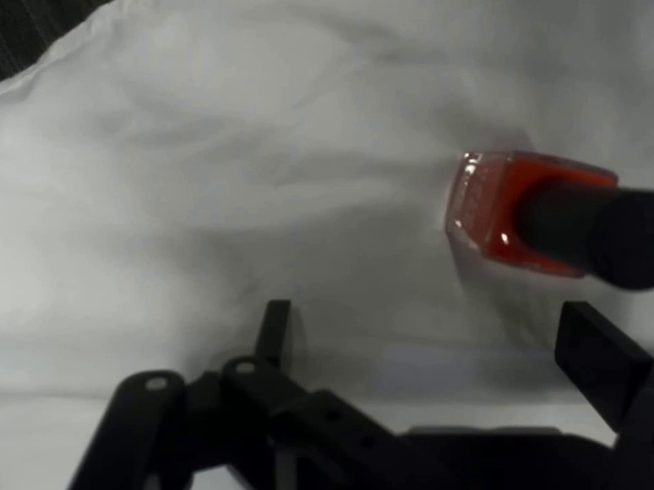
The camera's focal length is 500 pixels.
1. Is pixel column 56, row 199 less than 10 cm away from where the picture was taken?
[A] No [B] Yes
A
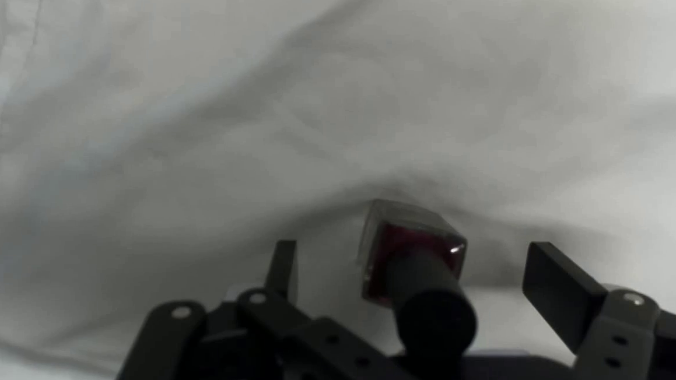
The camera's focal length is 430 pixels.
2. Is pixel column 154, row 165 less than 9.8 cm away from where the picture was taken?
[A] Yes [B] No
B
